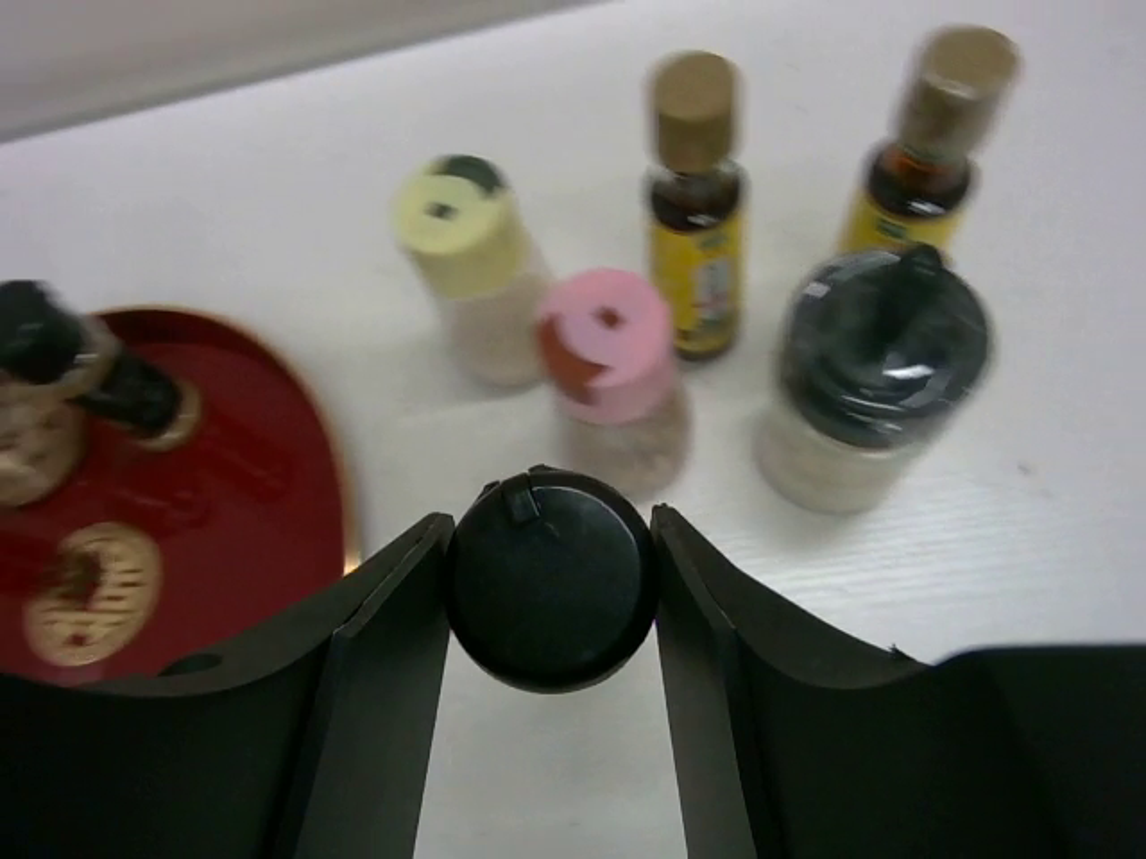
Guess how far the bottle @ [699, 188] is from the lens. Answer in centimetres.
24.0 cm
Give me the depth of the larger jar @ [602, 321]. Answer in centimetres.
23.9 cm
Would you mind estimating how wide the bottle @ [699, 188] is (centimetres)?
3.3 cm
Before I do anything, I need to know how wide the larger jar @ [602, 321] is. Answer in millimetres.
43 mm
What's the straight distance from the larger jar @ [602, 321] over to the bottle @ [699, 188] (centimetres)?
5.6 cm
